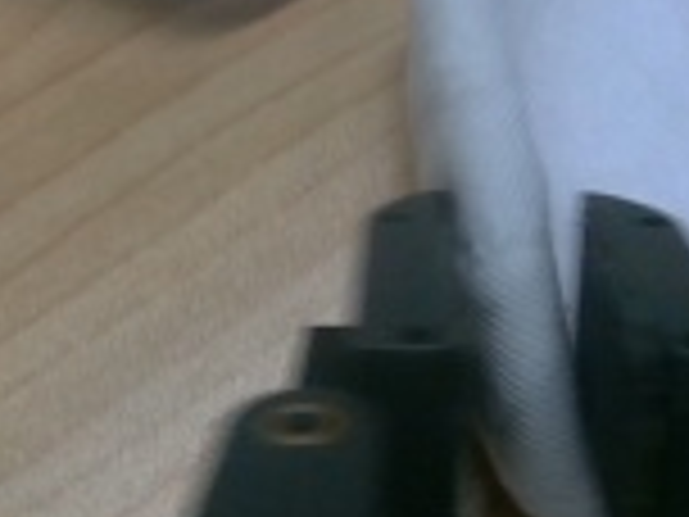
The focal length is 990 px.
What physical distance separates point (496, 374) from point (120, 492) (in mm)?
44

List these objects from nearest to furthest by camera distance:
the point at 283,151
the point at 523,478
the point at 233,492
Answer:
1. the point at 233,492
2. the point at 523,478
3. the point at 283,151

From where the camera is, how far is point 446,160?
0.11m

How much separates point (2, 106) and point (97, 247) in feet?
0.08

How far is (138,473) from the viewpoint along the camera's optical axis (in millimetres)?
110

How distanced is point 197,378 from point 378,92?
0.04m

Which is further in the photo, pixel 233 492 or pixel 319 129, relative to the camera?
pixel 319 129

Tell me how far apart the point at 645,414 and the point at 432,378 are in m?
0.02

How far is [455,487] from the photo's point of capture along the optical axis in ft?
0.27

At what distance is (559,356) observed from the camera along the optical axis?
9.5cm

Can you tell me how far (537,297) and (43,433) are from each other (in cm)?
5.7

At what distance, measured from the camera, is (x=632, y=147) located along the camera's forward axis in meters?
0.12

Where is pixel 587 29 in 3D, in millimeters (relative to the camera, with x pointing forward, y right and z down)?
(125, 31, -29)

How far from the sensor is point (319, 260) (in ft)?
0.40

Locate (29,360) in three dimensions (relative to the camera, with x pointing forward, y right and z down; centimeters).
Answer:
(11.6, -3.5, 1.2)

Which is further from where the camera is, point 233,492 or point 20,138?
point 20,138

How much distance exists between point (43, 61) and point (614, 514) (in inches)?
3.65

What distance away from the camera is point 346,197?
12.5cm

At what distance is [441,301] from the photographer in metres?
0.09

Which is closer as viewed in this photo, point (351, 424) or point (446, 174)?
point (351, 424)

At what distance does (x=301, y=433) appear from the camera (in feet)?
0.25

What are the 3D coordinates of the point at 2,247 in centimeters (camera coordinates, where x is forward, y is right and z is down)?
(12.2, -4.0, -0.1)

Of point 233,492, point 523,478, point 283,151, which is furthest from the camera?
point 283,151
